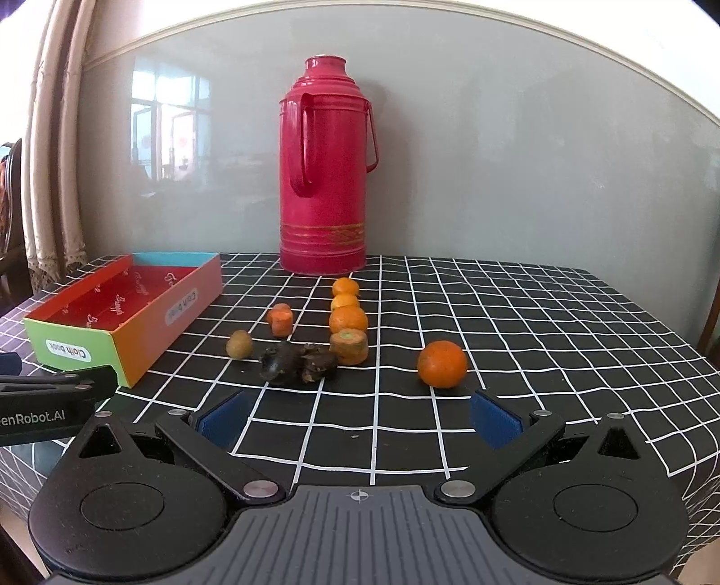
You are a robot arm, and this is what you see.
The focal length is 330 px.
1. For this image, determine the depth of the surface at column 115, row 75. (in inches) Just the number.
19.5
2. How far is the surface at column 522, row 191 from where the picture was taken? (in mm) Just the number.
578
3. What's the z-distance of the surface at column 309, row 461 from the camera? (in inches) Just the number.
7.6
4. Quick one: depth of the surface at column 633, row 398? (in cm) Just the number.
22.9
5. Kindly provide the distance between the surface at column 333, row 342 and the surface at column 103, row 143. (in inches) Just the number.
31.0
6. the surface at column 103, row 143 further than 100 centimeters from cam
No
